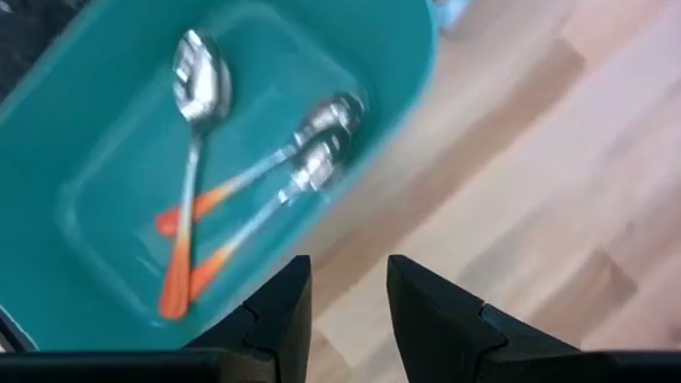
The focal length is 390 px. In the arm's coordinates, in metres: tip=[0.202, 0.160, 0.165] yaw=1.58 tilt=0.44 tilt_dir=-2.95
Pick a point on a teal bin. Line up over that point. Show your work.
Teal bin: pixel (48, 195)
Spot straight below the gripper: (349, 253)
Offset right in the image: about -0.220 m
Offset up in the image: about 0.042 m
Image right, in the arm's axes = (cos(yaw), sin(yaw)) = (cos(1.58), sin(1.58)) = (-0.009, 1.000)
Image up, in the arm's axes = (-sin(yaw), cos(yaw)) = (-1.000, -0.009)
Move = offset right * image right + offset up * image up = -0.220 * (-0.009, 1.000) + 0.042 * (-1.000, -0.009) = (-0.040, -0.220) m
Goal = tip + move = (0.202, 0.160) + (-0.040, -0.220) = (0.162, -0.060) m
Distance to move = sqrt((-0.040)^2 + (-0.220)^2) = 0.224 m
Lined up to begin with (within 0.02 m)? 0.224 >= 0.02, so no
